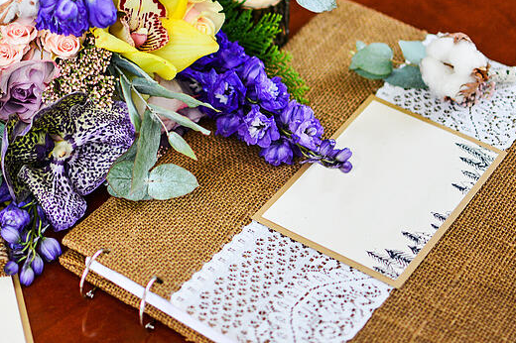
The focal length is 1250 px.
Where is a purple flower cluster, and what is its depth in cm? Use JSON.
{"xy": [260, 109], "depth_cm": 89.6}
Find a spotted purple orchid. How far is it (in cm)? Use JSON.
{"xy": [64, 155], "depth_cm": 85.5}
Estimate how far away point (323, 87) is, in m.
0.982
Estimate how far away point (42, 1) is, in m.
0.787
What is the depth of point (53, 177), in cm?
85.3
